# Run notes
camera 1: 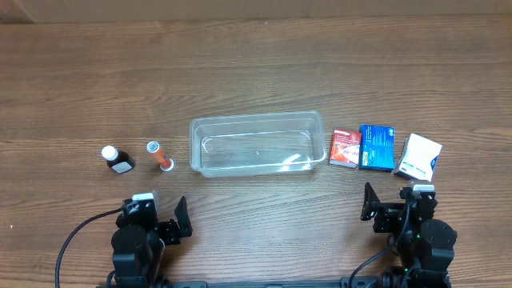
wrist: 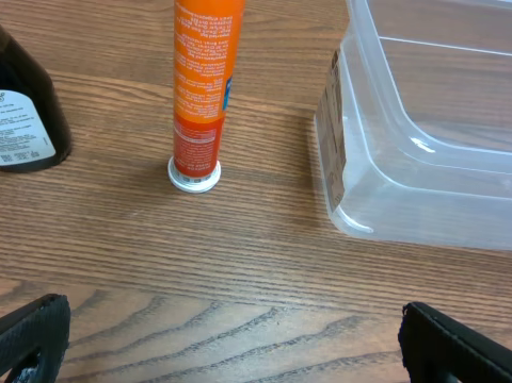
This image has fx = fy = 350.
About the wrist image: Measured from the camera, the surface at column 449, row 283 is 222 millimeters away.
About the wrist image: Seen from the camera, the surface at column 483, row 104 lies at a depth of 318 millimeters.
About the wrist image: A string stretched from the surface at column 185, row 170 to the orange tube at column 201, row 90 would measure 66 millimeters.
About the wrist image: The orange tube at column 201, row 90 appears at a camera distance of 151 millimeters.
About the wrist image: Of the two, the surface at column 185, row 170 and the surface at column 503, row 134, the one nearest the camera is the surface at column 185, row 170.
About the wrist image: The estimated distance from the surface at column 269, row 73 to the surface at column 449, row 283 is 207 millimeters.
